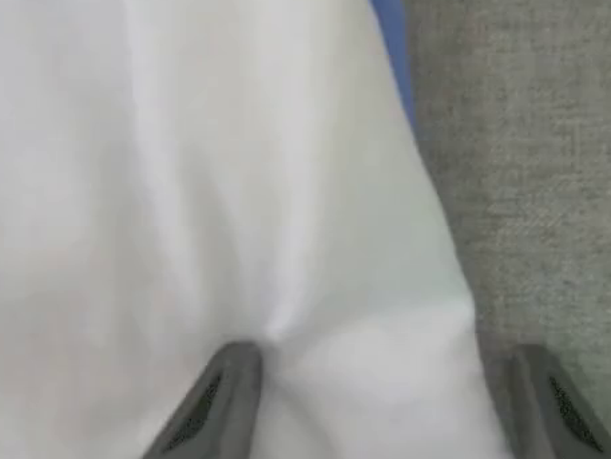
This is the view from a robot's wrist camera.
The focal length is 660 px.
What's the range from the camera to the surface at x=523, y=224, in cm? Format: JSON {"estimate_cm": 9.7}
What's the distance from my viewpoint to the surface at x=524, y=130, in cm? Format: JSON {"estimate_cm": 10.0}
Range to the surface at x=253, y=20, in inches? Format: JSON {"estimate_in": 4.0}
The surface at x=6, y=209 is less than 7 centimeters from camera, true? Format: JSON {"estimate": false}
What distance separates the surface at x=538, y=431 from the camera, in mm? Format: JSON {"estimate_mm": 80}
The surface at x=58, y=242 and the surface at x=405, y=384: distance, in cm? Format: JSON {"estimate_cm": 6.0}
